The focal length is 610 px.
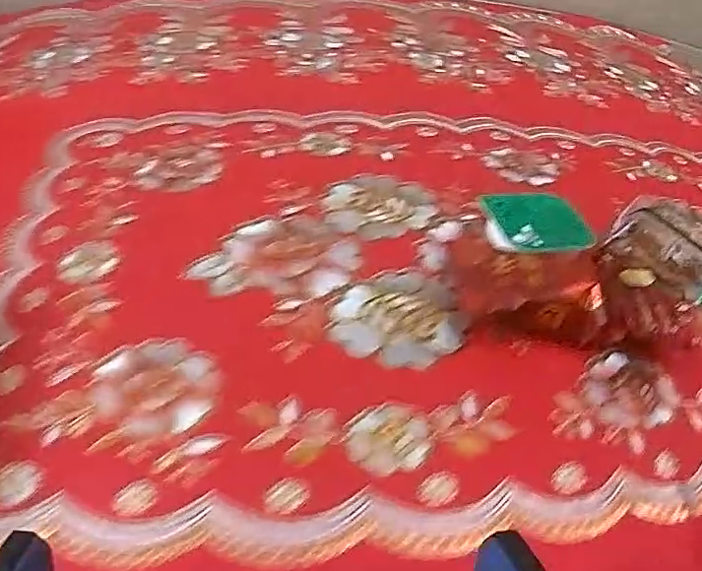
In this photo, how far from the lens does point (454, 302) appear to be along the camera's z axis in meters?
0.264

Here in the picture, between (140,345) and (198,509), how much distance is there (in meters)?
0.075

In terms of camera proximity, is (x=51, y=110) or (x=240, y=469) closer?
(x=240, y=469)

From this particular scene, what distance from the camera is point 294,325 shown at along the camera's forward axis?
0.798ft

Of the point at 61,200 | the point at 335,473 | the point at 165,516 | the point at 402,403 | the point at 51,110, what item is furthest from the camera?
the point at 51,110

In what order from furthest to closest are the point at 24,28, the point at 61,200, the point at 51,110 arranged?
the point at 24,28, the point at 51,110, the point at 61,200

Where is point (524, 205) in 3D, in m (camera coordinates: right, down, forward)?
(0.087, -0.042, 0.295)

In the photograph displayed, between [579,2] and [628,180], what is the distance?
1.321 feet

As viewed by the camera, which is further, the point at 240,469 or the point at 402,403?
the point at 402,403

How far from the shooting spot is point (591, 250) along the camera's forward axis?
10.93 inches

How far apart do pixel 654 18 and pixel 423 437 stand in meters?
0.712

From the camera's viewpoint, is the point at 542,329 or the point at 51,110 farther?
the point at 51,110

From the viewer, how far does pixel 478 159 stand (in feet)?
1.168

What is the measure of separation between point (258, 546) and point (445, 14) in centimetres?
54.7

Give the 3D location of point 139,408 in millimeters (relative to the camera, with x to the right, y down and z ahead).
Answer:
(-76, 43, 205)

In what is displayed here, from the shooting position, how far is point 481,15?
23.04 inches

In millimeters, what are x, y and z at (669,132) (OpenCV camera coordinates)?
(264, -133, 442)

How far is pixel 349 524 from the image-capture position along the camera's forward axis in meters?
0.184

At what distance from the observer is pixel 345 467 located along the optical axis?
0.199 metres

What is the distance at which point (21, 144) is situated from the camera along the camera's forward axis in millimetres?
334

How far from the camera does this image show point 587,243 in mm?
281

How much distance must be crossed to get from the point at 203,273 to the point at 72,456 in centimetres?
10.1

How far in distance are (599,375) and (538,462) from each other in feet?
0.187
